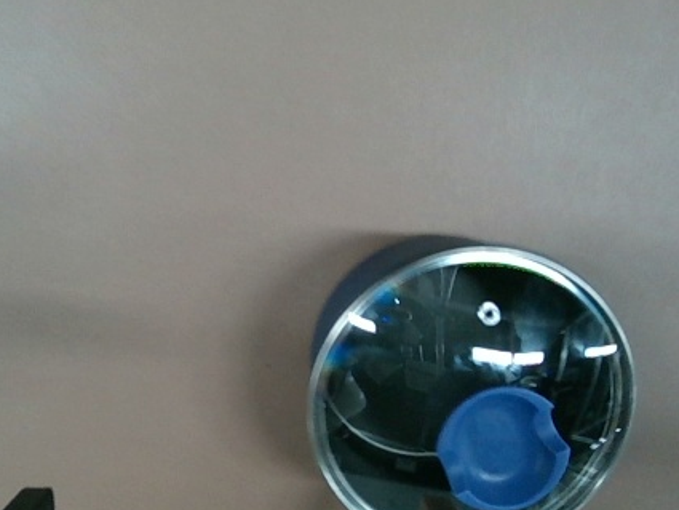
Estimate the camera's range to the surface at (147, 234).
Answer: 38.2 cm
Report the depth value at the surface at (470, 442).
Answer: 28.7 cm
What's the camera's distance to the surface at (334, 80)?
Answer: 38.2 cm
